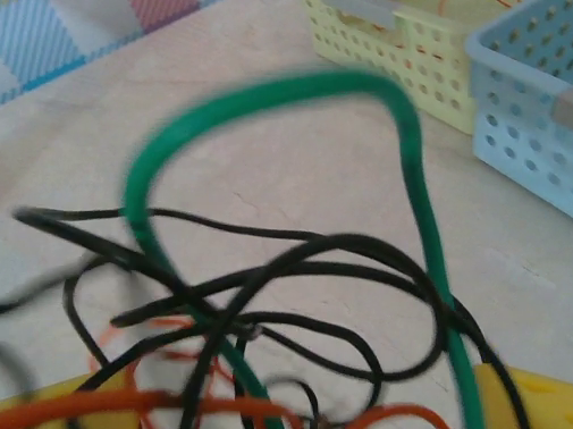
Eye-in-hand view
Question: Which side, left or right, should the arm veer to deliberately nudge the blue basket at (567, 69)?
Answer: right

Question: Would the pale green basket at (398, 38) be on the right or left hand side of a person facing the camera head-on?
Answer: left

